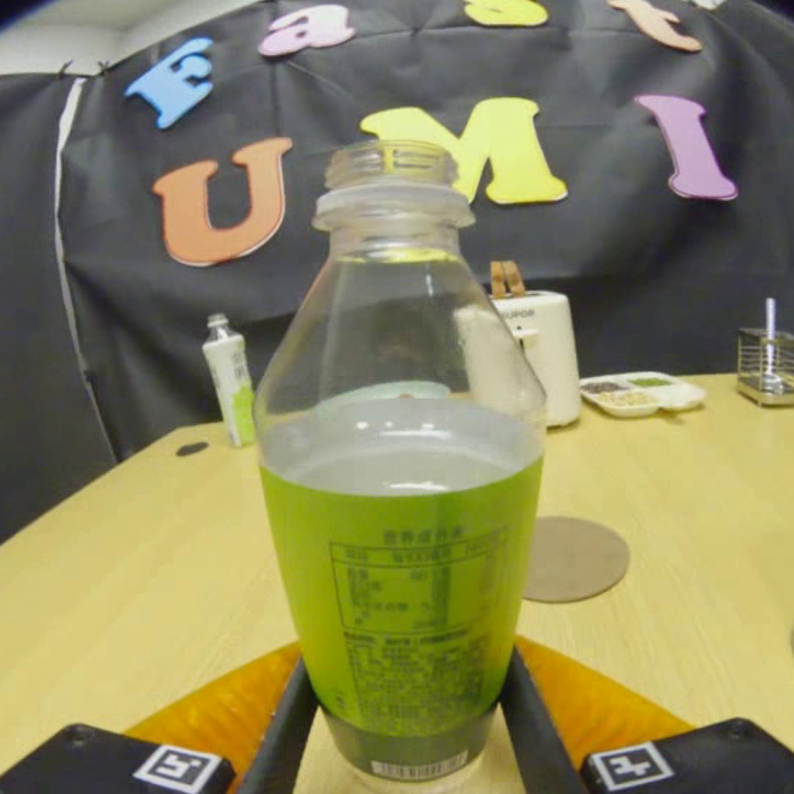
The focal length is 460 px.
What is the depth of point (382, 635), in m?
0.091
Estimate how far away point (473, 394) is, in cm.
8.4
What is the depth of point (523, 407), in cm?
8.9
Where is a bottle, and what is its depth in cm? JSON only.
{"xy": [403, 396], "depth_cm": 8.2}
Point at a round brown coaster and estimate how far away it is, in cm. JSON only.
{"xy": [578, 548], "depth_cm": 27.9}
